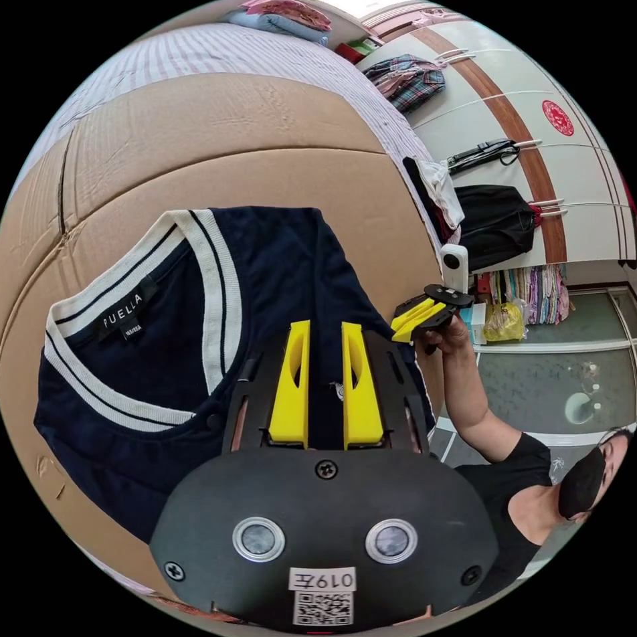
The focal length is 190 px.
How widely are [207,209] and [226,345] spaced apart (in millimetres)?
167

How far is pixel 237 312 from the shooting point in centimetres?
20.7

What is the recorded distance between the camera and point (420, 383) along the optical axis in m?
0.442

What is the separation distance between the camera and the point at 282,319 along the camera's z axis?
240 millimetres

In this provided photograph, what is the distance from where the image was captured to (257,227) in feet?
0.731

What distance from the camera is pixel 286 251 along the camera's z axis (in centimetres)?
25.2

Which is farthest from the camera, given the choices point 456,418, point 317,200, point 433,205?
point 433,205

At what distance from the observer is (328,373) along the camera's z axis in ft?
0.872

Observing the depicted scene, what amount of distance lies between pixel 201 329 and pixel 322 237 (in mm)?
203

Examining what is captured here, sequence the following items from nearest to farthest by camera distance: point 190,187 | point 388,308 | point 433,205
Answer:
point 190,187 → point 388,308 → point 433,205

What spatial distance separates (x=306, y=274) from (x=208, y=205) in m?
0.169

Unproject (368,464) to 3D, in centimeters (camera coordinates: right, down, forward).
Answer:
(1.6, 4.6, 4.7)

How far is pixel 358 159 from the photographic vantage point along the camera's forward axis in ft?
1.275

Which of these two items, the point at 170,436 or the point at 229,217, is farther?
the point at 229,217

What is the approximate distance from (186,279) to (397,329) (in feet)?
1.205

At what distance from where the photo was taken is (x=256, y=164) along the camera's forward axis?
0.234 m

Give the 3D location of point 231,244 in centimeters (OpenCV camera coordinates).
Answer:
(-10.5, -8.9, 20.3)

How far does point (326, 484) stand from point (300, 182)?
37.6 centimetres

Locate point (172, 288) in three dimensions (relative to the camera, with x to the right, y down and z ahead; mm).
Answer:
(-157, -33, 165)

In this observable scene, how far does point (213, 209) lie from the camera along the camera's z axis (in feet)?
0.609

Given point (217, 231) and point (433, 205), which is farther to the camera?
point (433, 205)

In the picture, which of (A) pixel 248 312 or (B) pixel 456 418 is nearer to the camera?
(A) pixel 248 312
